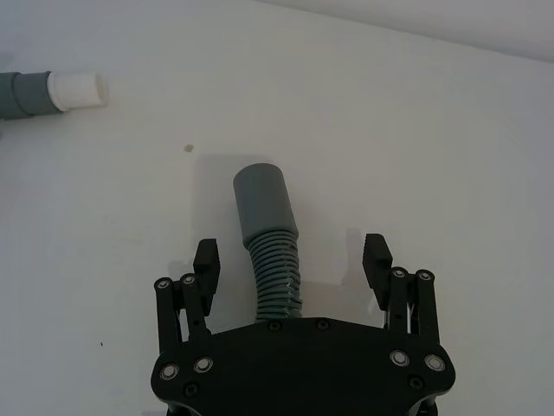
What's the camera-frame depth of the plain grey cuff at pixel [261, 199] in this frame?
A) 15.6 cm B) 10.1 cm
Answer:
A)
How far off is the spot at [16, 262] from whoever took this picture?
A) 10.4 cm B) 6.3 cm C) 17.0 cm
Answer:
C)
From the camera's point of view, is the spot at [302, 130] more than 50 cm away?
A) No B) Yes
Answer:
A)
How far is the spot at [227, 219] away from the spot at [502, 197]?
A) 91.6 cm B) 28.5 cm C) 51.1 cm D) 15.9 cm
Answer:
D)
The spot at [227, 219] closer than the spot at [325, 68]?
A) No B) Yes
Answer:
B)
